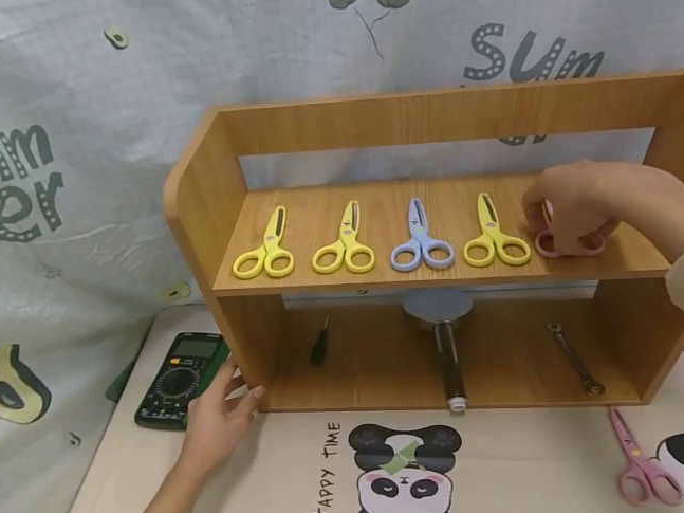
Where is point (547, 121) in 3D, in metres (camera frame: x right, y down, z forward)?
(0.223, -0.162, 0.559)

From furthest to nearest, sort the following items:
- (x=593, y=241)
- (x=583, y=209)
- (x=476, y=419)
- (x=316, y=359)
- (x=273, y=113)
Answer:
(x=316, y=359), (x=476, y=419), (x=273, y=113), (x=593, y=241), (x=583, y=209)

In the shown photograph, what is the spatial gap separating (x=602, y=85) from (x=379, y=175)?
26.7cm

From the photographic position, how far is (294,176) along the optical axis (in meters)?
0.638

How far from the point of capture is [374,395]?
0.659 meters

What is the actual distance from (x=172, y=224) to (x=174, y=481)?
285 mm

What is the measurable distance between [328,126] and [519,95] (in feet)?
0.669

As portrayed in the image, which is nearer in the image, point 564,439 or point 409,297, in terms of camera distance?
point 564,439

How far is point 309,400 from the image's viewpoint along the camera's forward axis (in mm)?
663

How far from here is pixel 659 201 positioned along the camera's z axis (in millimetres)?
327

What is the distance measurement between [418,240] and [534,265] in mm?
114

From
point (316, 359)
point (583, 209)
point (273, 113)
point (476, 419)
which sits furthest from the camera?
point (316, 359)

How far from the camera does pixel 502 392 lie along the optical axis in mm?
643

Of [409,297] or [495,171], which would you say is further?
[409,297]

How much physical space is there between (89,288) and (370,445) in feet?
1.355

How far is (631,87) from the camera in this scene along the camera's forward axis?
537 mm

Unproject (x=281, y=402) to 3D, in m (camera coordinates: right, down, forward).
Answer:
(-0.081, 0.217, 0.665)

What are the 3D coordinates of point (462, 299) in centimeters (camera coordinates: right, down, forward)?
(17.9, 7.2, 74.9)

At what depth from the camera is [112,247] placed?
0.609 meters

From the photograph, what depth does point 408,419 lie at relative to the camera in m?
0.634

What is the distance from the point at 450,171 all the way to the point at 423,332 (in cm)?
25.2

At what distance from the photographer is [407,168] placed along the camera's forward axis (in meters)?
0.654

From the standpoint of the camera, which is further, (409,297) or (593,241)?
(409,297)
